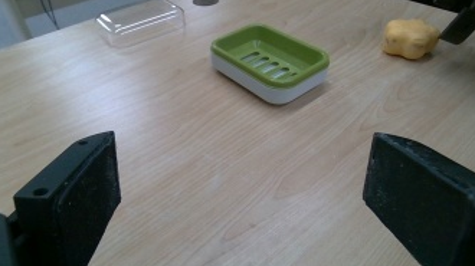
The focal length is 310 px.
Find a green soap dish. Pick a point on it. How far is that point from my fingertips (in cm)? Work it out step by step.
Where the fingertips would meet: at (238, 161), depth ~ 11.2 cm
Green soap dish: at (269, 62), depth ~ 40.2 cm
Ahead = object depth - fingertip depth = 40.2 - 11.2 = 29.0 cm
Right of the fingertips ~ 6.8 cm
Down from the fingertips ~ -11.1 cm
Distance = sqrt(ahead**2 + right**2 + down**2) = sqrt(29.0**2 + 6.8**2 + (-11.1)**2) = 31.8 cm
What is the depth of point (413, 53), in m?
0.398
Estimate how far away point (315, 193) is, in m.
0.271
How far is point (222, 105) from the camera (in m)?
0.363
